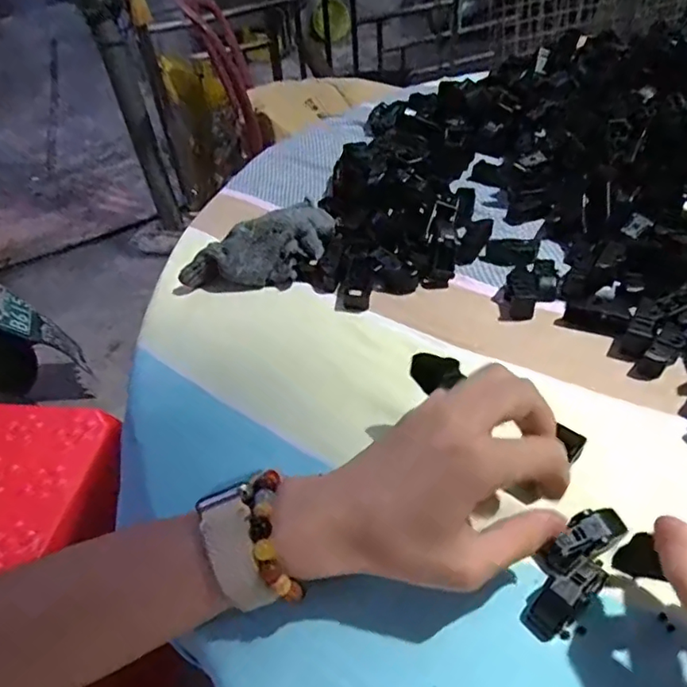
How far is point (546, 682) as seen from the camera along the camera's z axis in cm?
24.9

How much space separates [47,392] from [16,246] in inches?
48.82

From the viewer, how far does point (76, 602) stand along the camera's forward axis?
276 mm

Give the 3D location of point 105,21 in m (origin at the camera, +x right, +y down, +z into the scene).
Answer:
(-0.845, -1.140, 1.946)

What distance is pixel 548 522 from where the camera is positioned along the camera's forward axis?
0.840ft

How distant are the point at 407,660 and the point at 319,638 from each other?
4.5 centimetres

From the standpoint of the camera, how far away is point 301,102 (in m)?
1.830

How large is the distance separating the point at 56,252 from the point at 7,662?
2.681 metres

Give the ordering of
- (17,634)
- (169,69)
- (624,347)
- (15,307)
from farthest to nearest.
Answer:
(169,69) > (15,307) > (624,347) > (17,634)

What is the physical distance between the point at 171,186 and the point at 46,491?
2063 millimetres

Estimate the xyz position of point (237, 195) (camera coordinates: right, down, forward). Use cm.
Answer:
(-13.2, -18.2, 67.5)

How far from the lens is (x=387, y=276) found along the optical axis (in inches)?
18.87

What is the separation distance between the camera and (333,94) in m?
1.938

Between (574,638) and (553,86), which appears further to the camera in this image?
(553,86)

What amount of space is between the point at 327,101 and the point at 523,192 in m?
1.526

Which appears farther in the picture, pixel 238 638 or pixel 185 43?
pixel 185 43

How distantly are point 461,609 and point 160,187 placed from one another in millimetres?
2526

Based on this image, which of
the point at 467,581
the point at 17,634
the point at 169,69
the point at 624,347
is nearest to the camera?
the point at 467,581

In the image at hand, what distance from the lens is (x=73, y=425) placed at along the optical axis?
78.5 cm

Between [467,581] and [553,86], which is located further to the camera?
[553,86]

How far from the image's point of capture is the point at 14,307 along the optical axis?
144.1 centimetres

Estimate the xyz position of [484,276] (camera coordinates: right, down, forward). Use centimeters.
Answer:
(12.5, -5.9, 48.7)

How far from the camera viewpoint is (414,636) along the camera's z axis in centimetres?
27.2
